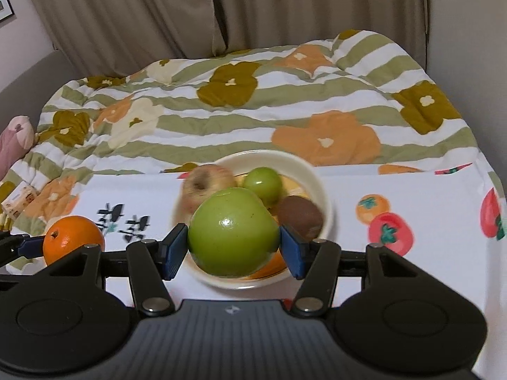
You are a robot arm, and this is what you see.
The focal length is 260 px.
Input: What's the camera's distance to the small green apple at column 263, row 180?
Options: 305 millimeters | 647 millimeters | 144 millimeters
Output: 305 millimeters
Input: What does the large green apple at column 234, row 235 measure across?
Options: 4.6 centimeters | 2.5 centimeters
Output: 4.6 centimeters
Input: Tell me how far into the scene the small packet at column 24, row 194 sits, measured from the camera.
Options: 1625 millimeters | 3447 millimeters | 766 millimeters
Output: 766 millimeters
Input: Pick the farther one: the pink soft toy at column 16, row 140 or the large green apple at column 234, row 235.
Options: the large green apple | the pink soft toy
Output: the pink soft toy
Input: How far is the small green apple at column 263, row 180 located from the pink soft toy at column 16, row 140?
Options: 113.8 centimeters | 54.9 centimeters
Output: 113.8 centimeters
